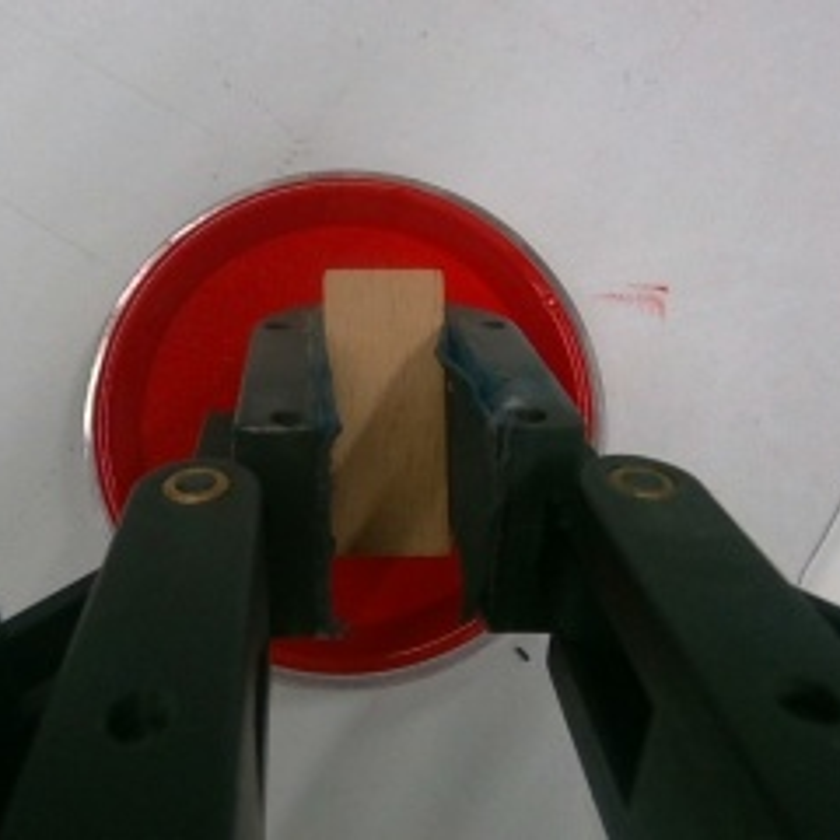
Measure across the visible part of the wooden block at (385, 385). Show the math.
Real size ≈ 3.6 cm
Edge pixels: (382, 269), (390, 553)
Apparent size = sqrt((390 - 382)^2 + (553 - 269)^2) = 284 px
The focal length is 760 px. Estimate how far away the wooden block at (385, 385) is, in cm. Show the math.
Distance = focal length * real size / apparent size = 760 * 3.6 / 284 = 9.6 cm
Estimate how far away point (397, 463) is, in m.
0.098
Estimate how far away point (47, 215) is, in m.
0.135
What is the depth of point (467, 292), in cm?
11.8
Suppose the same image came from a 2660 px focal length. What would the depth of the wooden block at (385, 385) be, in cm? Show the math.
Distance = focal length * real size / apparent size = 2660 * 3.6 / 284 = 33.7 cm
